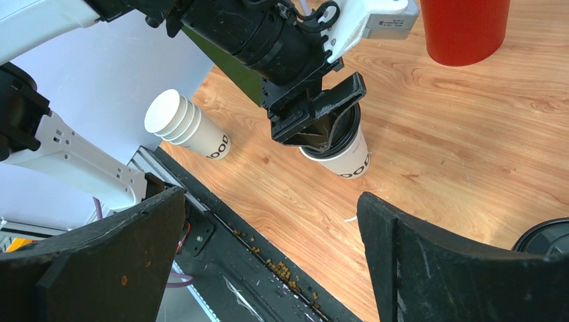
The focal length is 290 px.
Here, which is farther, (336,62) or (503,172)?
(503,172)

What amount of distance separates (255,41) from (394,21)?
0.11 metres

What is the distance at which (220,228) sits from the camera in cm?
55.3

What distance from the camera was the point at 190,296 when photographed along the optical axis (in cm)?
52.2

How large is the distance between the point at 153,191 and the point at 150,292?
43.1 centimetres

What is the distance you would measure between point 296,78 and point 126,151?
2.273 feet

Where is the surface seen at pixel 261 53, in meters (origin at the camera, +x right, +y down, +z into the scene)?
(-0.017, -0.087, 0.235)

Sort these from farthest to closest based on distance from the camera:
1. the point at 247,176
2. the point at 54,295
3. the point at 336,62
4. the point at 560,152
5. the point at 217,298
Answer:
the point at 247,176, the point at 217,298, the point at 560,152, the point at 336,62, the point at 54,295

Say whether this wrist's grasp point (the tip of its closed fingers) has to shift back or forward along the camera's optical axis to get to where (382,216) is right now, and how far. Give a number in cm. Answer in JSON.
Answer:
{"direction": "back", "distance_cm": 4.0}

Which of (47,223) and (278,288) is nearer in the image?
(278,288)

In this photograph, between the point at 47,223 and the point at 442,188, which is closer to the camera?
the point at 442,188

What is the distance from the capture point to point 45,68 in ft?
1.98

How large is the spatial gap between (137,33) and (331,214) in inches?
24.68

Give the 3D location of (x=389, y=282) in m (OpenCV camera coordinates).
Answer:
(0.039, 0.044, 0.103)

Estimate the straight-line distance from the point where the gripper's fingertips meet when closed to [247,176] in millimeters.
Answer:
426

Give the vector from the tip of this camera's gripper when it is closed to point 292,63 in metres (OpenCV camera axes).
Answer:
(0.016, -0.101, 0.100)

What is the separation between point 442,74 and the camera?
45.2 centimetres

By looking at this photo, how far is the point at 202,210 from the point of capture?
595 millimetres

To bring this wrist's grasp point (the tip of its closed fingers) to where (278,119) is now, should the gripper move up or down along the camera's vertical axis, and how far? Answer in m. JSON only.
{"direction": "up", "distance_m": 0.058}

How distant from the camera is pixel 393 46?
51.8cm

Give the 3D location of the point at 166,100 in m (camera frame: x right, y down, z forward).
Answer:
(-0.210, -0.106, 0.521)

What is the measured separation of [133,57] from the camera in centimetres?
70.8

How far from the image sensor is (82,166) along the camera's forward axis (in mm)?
371

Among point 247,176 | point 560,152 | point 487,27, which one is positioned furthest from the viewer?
point 247,176

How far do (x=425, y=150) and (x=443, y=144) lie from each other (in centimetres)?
2.4

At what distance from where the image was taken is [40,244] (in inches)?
3.04

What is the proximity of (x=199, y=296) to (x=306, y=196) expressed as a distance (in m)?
0.26
